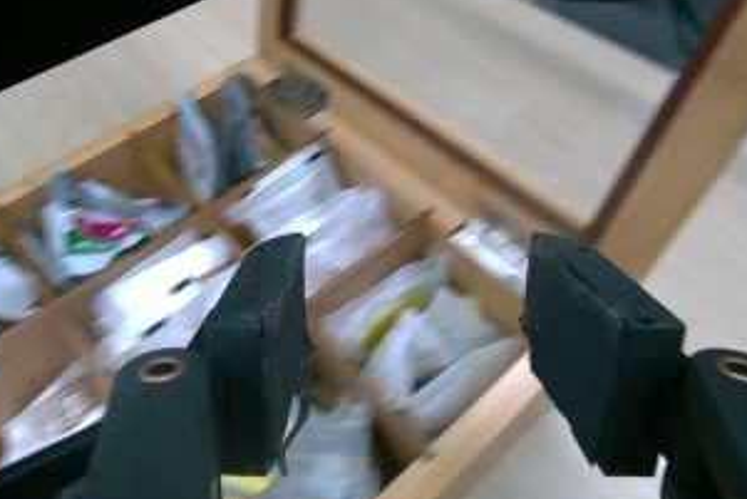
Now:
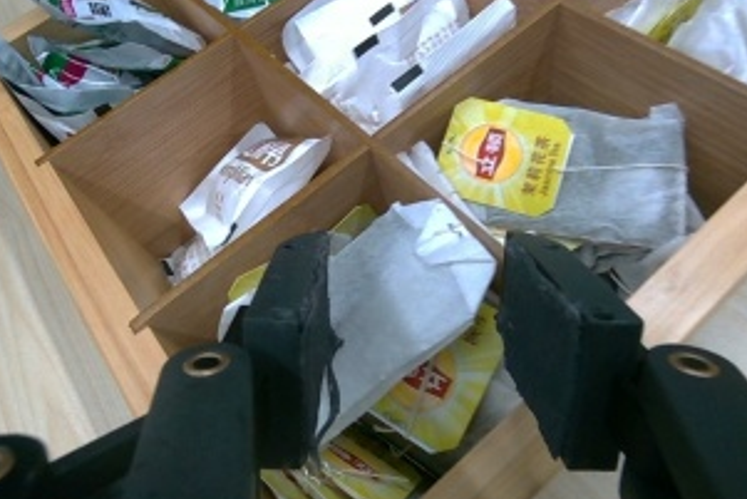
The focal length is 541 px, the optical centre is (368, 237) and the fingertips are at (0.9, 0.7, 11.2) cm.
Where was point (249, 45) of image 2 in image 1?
[63, 318]
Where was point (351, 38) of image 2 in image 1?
[152, 307]
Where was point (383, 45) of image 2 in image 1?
[171, 324]
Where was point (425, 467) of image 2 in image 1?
out of view
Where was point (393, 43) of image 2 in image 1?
[180, 321]
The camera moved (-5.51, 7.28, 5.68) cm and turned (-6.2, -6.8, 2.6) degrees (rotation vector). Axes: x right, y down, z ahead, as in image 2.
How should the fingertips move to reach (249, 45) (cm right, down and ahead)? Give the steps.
Same point in image 1: (63, 318)
Lens distortion: small
Without the rotation = (63, 318) rotated by (6.2, 6.8, -2.6) degrees = (148, 267)
Shift in y = 267 - 45 = 222 px
Pixels from centre = 267 - 237 = 30 px
Depth = (focal length * move down - pixels from centre * move ahead) / shift = (541 * 7.28 - 30 * 5.68) / 222 = (3938.48 - 170.4) / 222 = 3768.08 / 222 = 17.0 cm
Right of the camera = (x - centre x) * depth / focal length = (249 - 368) * 17.0 / 541 = -3.7 cm
Down from the camera = (y - centre y) * depth / focal length = (45 - 237) * 17.0 / 541 = -6.0 cm
Offset = (right, down, depth) - fingertips = (-3.7, -6.0, 17.0) - (0.9, 0.7, 11.2) = (-4.6, -6.7, 5.8) cm
Between the fingers? no
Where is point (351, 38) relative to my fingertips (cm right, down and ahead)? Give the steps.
Same point in image 1: (152, 307)
Lens distortion: small
Without the rotation = (152, 307) rotated by (6.2, 6.8, -2.6) degrees = (227, 254)
Shift in y = 254 - 38 = 216 px
Pixels from centre = 254 - 237 = 17 px
Depth = (focal length * move down - pixels from centre * move ahead) / shift = (541 * 7.28 - 17 * 5.68) / 216 = (3938.48 - 96.56) / 216 = 3841.92 / 216 = 17.8 cm
Right of the camera = (x - centre x) * depth / focal length = (351 - 368) * 17.8 / 541 = -0.6 cm
Down from the camera = (y - centre y) * depth / focal length = (38 - 237) * 17.8 / 541 = -6.5 cm
Offset = (right, down, depth) - fingertips = (-0.6, -6.5, 17.8) - (0.9, 0.7, 11.2) = (-1.5, -7.2, 6.6) cm
Between the fingers? no
